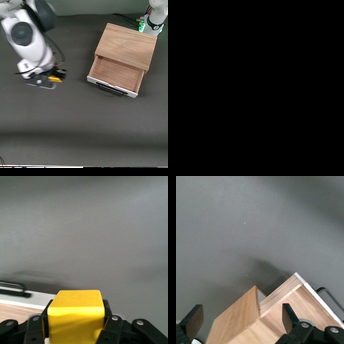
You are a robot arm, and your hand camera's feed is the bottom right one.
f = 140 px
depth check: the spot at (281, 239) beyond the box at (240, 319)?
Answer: yep
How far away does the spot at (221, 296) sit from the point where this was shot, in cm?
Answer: The spot at (221, 296) sits about 57.5 centimeters away.
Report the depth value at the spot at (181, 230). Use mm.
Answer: I'd estimate 484 millimeters.
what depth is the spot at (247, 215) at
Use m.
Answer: 0.481 meters or so.
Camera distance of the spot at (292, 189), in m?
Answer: Roughly 0.466 meters.
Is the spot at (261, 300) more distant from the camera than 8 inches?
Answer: yep
